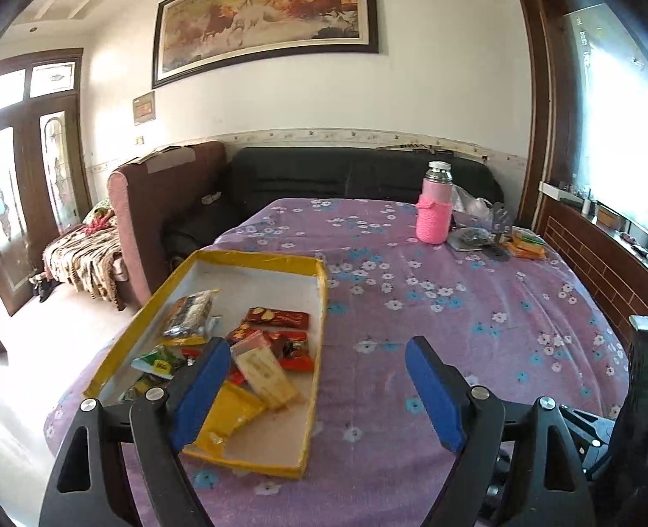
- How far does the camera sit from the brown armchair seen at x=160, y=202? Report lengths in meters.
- 1.21 m
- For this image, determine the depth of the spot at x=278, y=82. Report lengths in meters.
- 1.49 m
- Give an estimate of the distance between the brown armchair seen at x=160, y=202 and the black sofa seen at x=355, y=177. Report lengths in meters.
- 1.16 m
